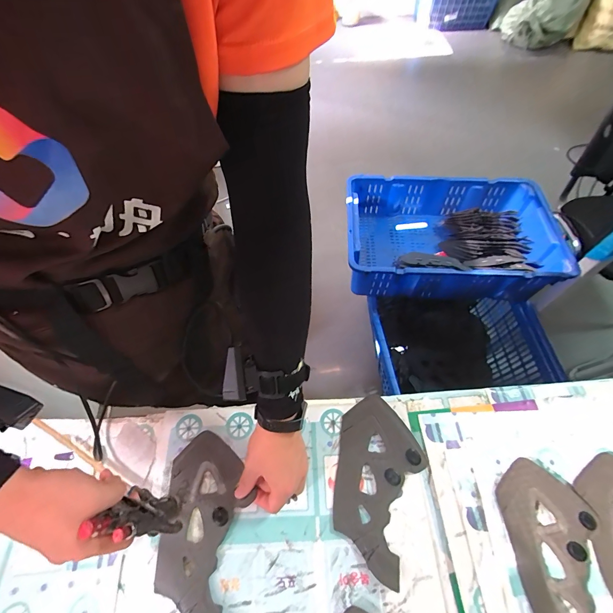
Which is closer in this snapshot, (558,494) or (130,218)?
(130,218)

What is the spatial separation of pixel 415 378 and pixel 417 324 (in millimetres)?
228

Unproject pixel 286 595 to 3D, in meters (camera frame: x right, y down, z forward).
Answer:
(-0.025, 0.367, 0.404)

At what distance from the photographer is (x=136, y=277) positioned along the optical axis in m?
0.333

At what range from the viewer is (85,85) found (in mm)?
174

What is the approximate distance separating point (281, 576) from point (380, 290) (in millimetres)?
802

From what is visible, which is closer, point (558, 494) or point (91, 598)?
point (91, 598)

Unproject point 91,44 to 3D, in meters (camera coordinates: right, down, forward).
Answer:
(-0.111, -0.136, 0.164)

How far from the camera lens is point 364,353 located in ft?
4.189

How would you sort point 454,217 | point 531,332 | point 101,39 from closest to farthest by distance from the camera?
point 101,39
point 531,332
point 454,217

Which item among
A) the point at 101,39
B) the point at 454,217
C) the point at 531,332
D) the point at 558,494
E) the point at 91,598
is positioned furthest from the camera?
the point at 454,217

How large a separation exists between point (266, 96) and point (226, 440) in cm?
45.6

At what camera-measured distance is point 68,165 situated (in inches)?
7.83

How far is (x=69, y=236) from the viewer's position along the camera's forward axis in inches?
10.13

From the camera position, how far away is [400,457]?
0.474 m

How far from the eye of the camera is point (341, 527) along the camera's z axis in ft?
1.440

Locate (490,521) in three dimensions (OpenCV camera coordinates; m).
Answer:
(0.256, 0.299, 0.441)

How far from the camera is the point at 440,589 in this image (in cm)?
40.4

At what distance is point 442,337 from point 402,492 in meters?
0.872

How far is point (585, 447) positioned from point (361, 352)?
0.812m

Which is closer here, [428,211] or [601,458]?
[601,458]

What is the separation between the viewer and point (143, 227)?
282 mm

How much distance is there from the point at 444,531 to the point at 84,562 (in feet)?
1.583
